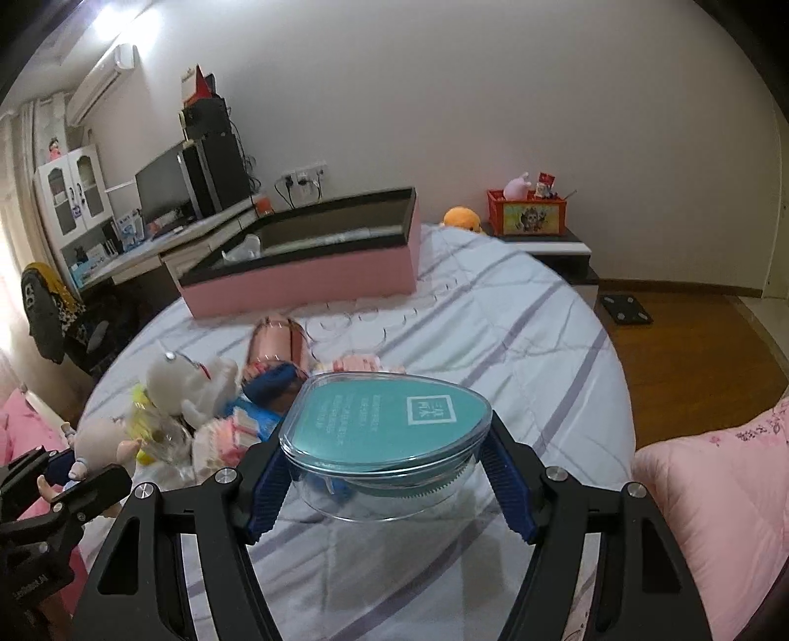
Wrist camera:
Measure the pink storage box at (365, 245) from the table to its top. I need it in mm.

55 millimeters

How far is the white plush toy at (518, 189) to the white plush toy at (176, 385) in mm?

1294 millimeters

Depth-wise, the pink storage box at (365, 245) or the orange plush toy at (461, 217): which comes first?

the pink storage box

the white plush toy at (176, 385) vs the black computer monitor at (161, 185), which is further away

the black computer monitor

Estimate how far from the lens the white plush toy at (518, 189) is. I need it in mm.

1063 millimeters

